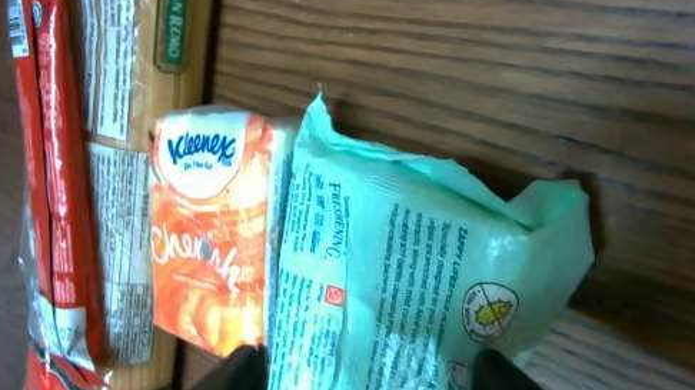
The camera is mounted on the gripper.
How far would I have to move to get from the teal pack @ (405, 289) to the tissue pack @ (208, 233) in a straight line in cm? 6.6 cm.
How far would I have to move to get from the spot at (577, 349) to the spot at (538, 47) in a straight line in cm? 7.3 cm.
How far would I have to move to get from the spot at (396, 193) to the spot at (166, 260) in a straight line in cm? 8.7 cm.
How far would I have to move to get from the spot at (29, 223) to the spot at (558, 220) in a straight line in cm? 19.8 cm.
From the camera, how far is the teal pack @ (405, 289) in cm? 10.0 cm.
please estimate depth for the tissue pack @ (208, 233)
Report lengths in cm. 13.8 cm.
